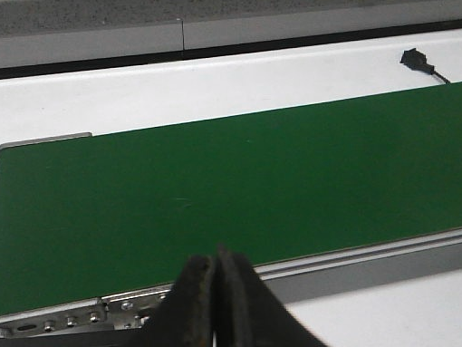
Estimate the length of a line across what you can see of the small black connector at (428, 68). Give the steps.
Real size ≈ 5.9 cm
Opposite edges: (403, 53), (447, 79)
Size in the image = √((447 − 403)² + (79 − 53)²) = 51 px
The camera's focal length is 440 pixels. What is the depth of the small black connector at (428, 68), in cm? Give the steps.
Distance = focal length × real size / size in the image = 440 × 5.9 / 51 = 50.9 cm
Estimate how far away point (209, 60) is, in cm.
55.8
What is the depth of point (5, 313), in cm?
28.2
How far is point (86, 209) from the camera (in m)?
0.334
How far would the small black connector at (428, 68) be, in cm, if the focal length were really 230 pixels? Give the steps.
Distance = focal length × real size / size in the image = 230 × 5.9 / 51 = 26.6 cm
